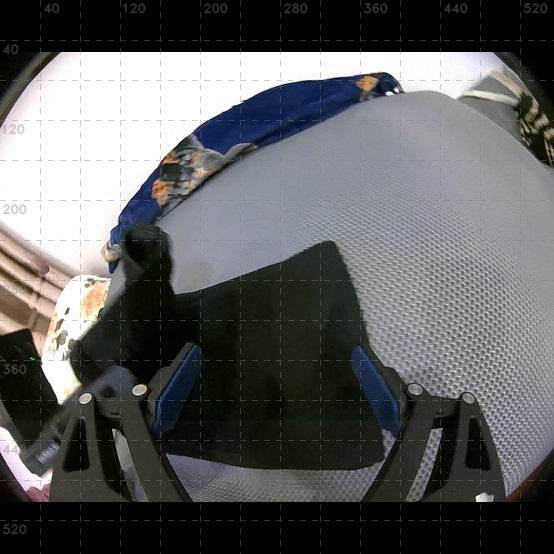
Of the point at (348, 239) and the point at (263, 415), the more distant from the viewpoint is the point at (348, 239).
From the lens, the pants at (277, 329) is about 19.2 centimeters away.
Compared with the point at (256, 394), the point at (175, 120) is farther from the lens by 19.1 centimeters.
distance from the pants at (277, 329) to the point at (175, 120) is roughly 54.0 centimeters
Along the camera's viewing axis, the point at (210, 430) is 17.4 centimeters out.
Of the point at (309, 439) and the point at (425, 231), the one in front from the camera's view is the point at (309, 439).
